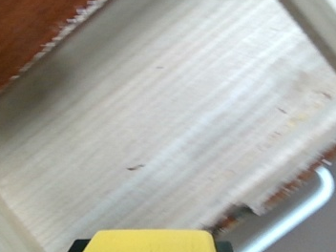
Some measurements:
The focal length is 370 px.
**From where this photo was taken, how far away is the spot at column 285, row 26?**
304 mm

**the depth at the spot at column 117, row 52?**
317 mm

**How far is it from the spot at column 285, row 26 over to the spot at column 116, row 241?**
237 mm

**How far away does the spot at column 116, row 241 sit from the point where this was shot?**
141 mm

